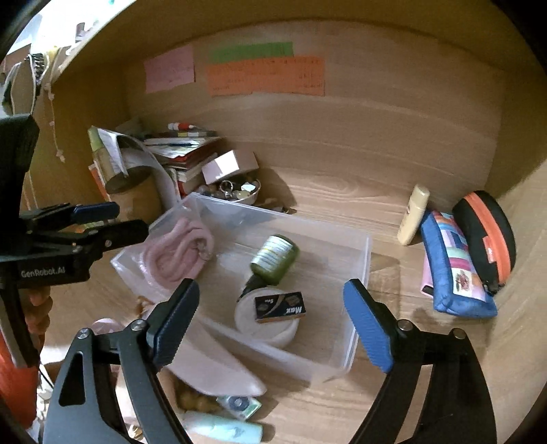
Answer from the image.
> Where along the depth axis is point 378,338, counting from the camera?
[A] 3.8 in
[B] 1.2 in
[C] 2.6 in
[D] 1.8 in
C
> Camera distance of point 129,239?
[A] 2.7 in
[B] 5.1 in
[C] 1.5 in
B
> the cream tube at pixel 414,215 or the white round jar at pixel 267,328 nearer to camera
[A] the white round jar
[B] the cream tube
A
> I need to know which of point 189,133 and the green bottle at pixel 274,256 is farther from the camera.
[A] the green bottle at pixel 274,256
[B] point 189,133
B
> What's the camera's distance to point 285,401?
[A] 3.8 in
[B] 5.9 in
B
